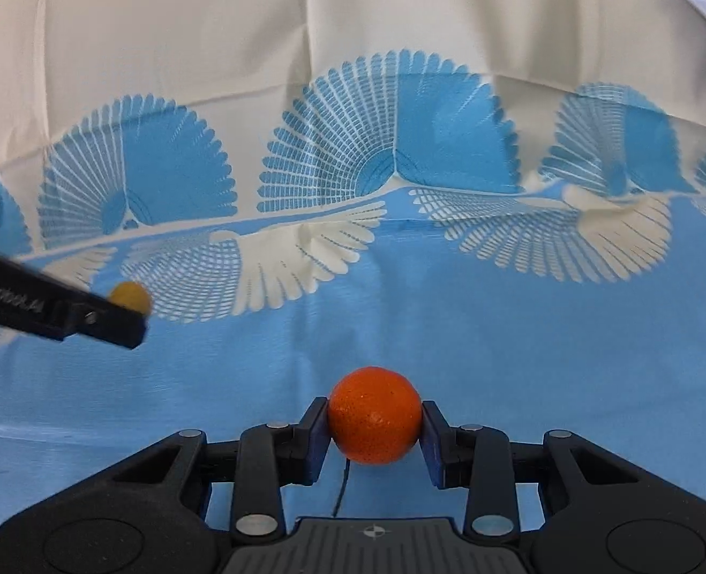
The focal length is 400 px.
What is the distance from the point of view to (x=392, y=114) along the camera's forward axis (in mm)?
358

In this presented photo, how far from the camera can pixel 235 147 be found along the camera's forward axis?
1.223 ft

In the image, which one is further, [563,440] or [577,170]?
[577,170]

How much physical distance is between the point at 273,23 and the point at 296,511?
40.2cm

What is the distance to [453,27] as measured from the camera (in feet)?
1.030

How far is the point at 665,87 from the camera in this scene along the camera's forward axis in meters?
0.346

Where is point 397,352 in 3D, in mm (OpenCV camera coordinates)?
(25, 37, 224)

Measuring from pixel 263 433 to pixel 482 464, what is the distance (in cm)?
5.2

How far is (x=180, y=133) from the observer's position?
0.364m

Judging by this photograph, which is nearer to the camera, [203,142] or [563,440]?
[563,440]

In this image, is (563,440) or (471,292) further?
(471,292)

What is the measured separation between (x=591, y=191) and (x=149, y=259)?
0.429 m

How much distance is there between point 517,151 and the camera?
35.1 centimetres

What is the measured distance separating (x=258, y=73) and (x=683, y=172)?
54.1 centimetres

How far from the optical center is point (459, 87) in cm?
33.3

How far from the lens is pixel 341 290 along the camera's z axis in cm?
27.8

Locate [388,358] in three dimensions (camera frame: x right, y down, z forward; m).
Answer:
(0.020, 0.040, 0.220)
